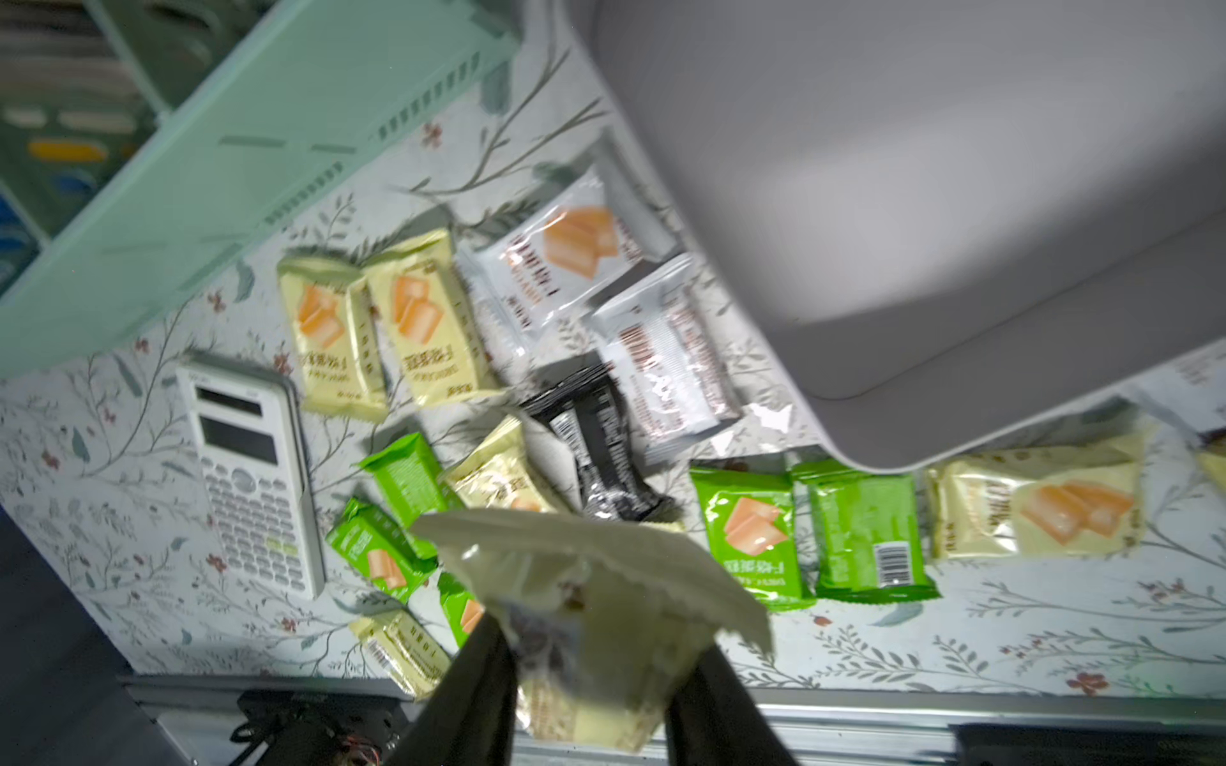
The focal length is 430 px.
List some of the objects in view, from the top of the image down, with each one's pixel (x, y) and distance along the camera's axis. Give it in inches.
- mint green plastic basket: [317, 89], 5.4 in
- white snack packet: [588, 237], 7.1 in
- white snack packet: [658, 351], 7.5 in
- black snack packet: [585, 410], 8.2 in
- white calculator: [244, 422], 10.8 in
- green snack packet: [407, 472], 10.1 in
- green snack packet: [748, 518], 8.4 in
- green snack packet: [364, 536], 11.2 in
- green snack packet: [871, 551], 8.0 in
- green snack packet: [462, 612], 11.4 in

